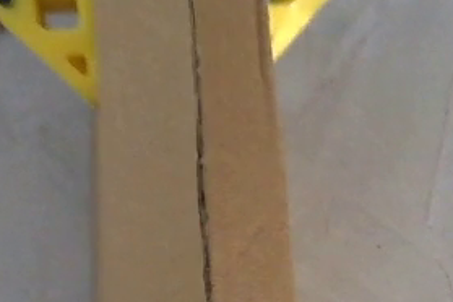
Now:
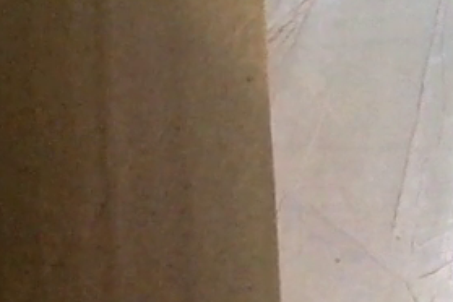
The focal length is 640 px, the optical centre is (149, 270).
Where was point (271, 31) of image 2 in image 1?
[324, 82]
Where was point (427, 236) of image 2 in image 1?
out of view
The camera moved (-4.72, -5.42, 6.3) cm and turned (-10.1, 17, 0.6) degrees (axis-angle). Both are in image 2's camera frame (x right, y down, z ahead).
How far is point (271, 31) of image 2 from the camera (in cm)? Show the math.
In image 1: (324, 82)
Lens distortion: small
Without the rotation = (324, 82) rotated by (10.1, -17, -0.6) degrees = (132, -41)
Parallax in x = 132 - 271 = -139 px
Pixels from centre = 132 - 149 = -17 px
Depth = (focal length · move right - pixels from centre · move ahead) / parallax = (640 · (-4.72) - (-17) · 6.3) / (-139) = (-3020.8 - (-107.1)) / (-139) = -2913.7 / (-139) = 21.0 cm
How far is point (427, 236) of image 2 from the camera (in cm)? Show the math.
In image 1: out of view, so can't triangulate
Depth ≈ 20.7 cm
